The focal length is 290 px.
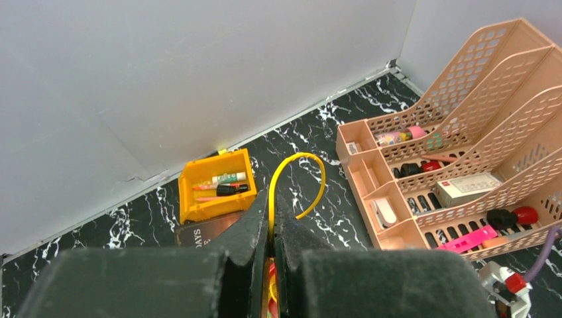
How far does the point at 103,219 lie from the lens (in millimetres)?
677

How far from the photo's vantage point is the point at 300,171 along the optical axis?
27.27 inches

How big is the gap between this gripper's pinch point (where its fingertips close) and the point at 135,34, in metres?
0.457

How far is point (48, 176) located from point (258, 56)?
49.9 cm

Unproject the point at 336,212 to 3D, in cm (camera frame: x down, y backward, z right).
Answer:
(11.2, -62.7, 13.2)

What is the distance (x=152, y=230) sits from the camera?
2.133 ft

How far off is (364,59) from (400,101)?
0.153m

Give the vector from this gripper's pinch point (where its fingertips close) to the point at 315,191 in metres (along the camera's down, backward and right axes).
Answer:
(0.050, -0.512, 0.093)

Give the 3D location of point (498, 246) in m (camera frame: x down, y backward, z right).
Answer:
(0.147, -0.490, 0.386)

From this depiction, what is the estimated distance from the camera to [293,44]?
2.106 ft

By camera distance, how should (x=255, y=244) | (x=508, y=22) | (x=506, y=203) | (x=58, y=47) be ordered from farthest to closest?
(x=506, y=203) → (x=508, y=22) → (x=58, y=47) → (x=255, y=244)

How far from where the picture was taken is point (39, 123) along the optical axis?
494mm

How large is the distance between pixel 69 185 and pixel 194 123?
298 mm

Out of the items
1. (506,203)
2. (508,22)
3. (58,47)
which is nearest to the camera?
(58,47)

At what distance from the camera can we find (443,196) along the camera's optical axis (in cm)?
58.7

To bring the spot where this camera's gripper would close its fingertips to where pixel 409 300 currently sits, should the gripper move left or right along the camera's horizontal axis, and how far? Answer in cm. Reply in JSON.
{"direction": "right", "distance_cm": 1.6}

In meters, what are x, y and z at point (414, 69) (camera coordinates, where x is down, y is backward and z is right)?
(-0.267, -0.827, 0.404)

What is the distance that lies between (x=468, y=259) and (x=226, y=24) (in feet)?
2.063

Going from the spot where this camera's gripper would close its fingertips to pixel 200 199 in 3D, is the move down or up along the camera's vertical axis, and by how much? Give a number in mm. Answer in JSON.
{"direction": "down", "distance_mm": 69}

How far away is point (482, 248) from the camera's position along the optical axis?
0.549 meters

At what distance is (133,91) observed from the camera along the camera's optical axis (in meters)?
0.538

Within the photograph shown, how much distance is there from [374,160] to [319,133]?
175mm

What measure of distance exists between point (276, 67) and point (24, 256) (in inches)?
28.52

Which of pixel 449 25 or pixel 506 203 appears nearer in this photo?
pixel 506 203

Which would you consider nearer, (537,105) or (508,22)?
(537,105)

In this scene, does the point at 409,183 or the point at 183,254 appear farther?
the point at 409,183

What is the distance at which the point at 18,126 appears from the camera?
1.576 ft
